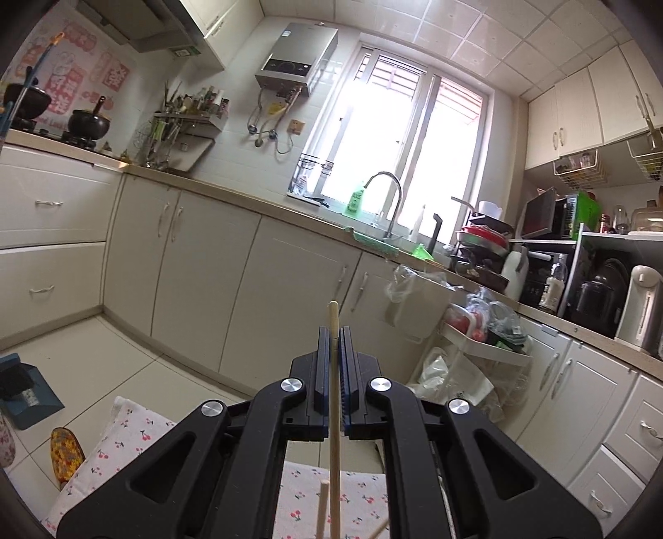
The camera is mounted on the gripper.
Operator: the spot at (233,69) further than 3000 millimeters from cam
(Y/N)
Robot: N.
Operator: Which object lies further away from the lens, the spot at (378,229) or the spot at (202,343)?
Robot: The spot at (378,229).
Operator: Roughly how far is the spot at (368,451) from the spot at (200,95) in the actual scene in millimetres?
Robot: 2150 millimeters.
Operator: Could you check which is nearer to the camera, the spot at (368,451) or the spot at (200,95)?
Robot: The spot at (368,451).
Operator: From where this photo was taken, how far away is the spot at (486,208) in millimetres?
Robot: 1188 millimeters.
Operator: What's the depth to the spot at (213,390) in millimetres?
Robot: 909 millimeters.
